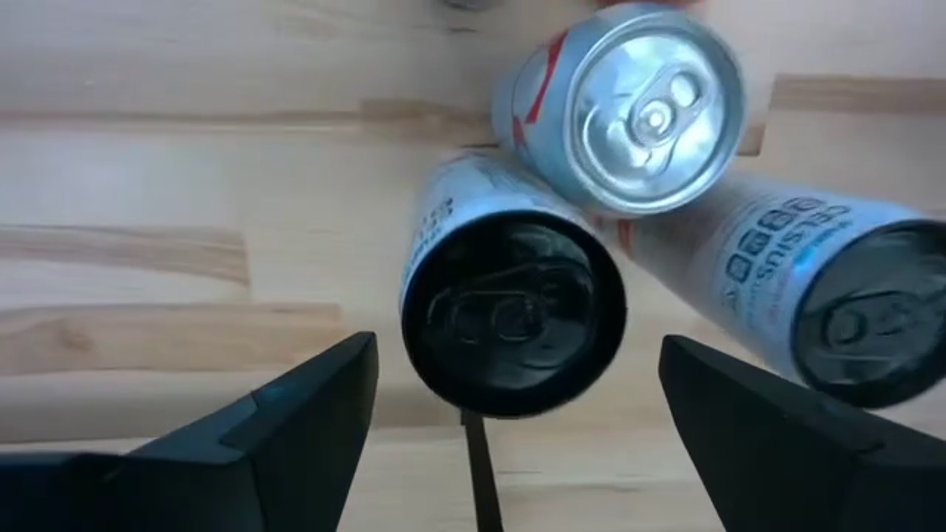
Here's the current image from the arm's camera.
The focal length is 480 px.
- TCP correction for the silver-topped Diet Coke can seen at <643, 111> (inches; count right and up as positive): (1.4, 2.0)
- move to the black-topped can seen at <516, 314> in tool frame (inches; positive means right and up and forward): (0.0, 0.3, 0.2)
